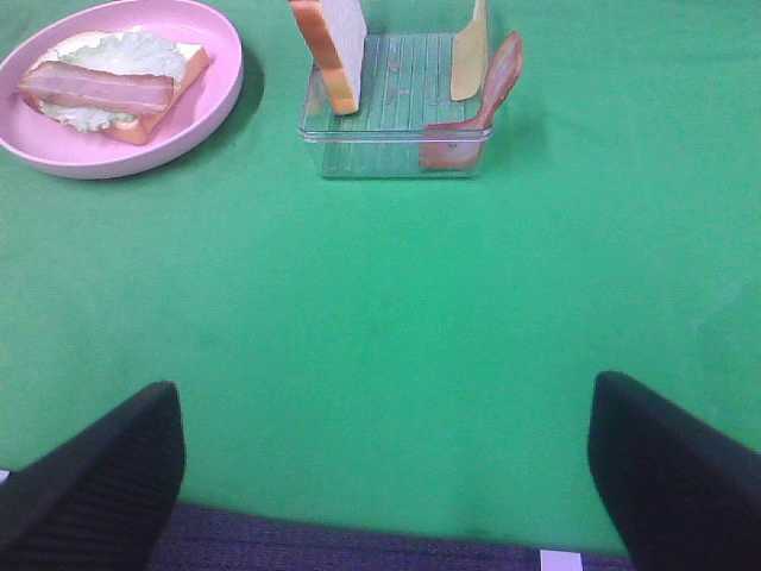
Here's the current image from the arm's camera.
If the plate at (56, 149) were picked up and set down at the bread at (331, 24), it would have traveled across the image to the right.
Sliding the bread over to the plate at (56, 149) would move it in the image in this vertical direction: down.
